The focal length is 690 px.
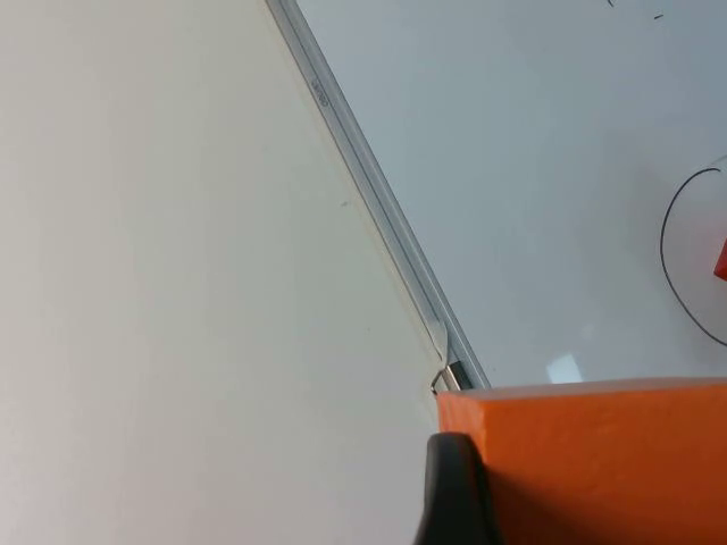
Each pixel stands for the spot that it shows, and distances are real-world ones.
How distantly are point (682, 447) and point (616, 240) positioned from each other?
1.130 feet

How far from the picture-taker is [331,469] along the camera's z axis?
38.0 centimetres

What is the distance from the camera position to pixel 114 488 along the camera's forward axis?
0.37 metres

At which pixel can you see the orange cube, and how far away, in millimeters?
[591,466], 105 millimeters

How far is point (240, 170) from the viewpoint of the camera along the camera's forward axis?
1.474 ft

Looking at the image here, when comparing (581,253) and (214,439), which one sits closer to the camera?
(214,439)

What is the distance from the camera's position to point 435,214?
434mm

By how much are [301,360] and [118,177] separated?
0.554 feet

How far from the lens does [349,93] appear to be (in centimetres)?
46.6

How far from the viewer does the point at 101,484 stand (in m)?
0.37

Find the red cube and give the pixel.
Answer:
(721, 259)

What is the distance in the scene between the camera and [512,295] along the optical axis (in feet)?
1.36

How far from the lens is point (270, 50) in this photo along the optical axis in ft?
1.59

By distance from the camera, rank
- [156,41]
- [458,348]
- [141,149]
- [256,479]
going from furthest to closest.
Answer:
1. [156,41]
2. [141,149]
3. [458,348]
4. [256,479]

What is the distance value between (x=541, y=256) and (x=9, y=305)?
31.6 cm

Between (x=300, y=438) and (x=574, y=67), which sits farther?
(x=574, y=67)

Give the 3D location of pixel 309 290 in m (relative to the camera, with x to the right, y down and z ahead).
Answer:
(-0.035, 0.003, 0.419)

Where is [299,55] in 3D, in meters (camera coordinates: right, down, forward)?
(-0.047, -0.157, 0.478)

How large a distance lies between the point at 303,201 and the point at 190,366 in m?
0.12
